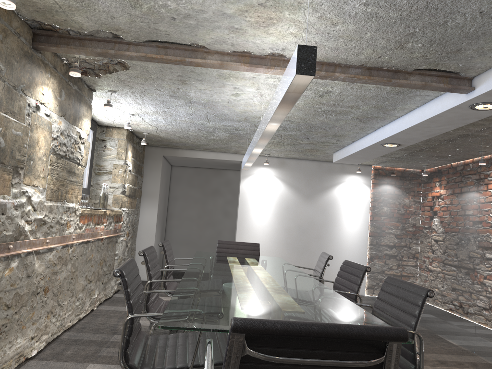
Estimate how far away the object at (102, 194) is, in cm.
482.8
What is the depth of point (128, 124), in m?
4.686
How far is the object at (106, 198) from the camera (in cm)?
492.1
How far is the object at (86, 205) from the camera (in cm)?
440.9
